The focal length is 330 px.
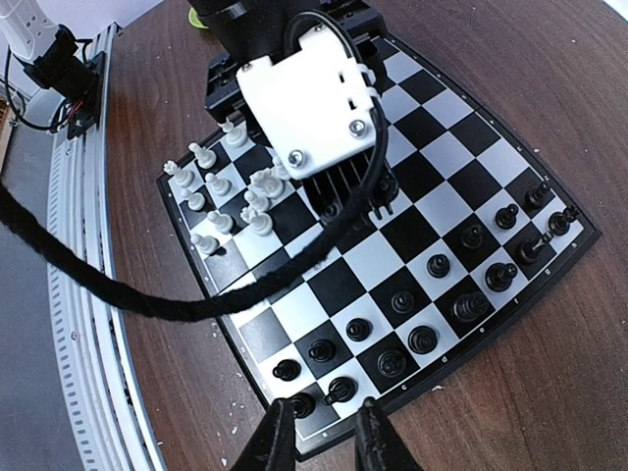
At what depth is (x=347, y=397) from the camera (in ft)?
0.656

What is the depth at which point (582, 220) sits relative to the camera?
0.642ft

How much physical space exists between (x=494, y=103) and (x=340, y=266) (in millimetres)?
202

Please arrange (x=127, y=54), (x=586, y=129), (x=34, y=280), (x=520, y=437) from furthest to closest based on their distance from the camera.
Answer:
(x=127, y=54) > (x=34, y=280) > (x=586, y=129) > (x=520, y=437)

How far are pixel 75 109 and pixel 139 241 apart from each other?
310mm

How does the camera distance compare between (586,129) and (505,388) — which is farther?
(586,129)

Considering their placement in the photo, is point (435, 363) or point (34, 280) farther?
point (34, 280)

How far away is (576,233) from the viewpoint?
0.194 meters

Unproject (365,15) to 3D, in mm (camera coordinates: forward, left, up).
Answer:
(140, -23, 108)

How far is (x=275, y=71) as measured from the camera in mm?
135

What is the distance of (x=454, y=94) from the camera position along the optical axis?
0.824 ft

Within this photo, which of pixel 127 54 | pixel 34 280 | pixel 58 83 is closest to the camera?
pixel 34 280

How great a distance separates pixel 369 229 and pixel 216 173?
0.146 metres

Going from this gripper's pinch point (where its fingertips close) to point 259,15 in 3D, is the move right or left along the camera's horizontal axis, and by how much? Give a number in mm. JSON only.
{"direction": "left", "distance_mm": 28}

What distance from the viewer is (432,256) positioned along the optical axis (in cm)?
21.5

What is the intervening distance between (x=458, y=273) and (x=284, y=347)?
13.1 cm

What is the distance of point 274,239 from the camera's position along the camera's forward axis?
0.251 m

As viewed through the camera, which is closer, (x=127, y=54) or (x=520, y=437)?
(x=520, y=437)

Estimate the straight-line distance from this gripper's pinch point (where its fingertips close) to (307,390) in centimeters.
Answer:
13.1

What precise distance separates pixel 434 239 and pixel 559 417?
0.554ft

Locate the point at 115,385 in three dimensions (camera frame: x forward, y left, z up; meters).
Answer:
(0.266, 0.203, -0.152)

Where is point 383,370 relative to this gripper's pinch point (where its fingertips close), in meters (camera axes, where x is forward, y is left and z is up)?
(0.106, -0.039, -0.033)

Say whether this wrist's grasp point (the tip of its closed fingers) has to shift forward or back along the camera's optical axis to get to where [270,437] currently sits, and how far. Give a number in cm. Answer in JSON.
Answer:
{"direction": "back", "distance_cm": 2.3}

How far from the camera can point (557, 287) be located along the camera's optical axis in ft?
0.664

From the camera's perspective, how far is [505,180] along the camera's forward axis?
220mm

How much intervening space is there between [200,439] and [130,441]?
0.295 feet

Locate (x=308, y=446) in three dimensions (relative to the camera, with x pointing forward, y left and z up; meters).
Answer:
(0.199, 0.007, -0.149)
